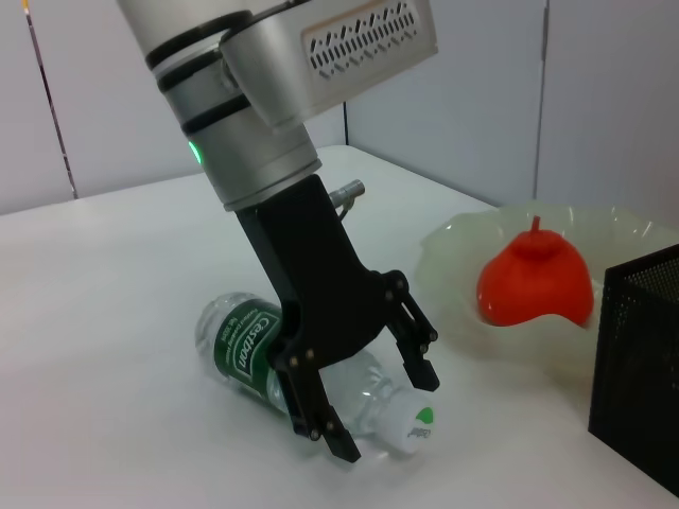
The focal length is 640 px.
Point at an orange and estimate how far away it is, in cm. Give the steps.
Location: (534, 278)
Endpoints: (482, 271), (588, 272)
Span in pixels = √((588 - 482)² + (272 - 271)²) = 106 px
Physical span ≈ 7.8 cm
Distance from the camera = focal length · physical span / span in pixels = 640 · 7.8 / 106 = 47.1 cm
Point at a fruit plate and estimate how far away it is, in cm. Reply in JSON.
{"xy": [457, 249], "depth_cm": 54.5}
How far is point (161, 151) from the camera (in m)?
0.877
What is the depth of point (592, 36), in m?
0.562
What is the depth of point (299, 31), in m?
0.255
